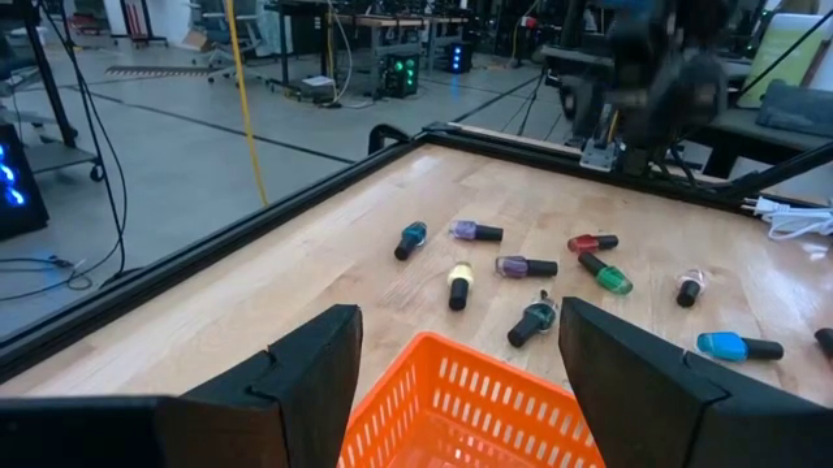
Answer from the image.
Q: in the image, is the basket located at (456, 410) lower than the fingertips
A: Yes.
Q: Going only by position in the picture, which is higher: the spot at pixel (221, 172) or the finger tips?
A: The spot at pixel (221, 172).
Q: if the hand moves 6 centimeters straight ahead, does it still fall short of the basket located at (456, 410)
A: Yes.
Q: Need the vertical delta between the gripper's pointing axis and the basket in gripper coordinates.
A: 14.2 centimeters down.
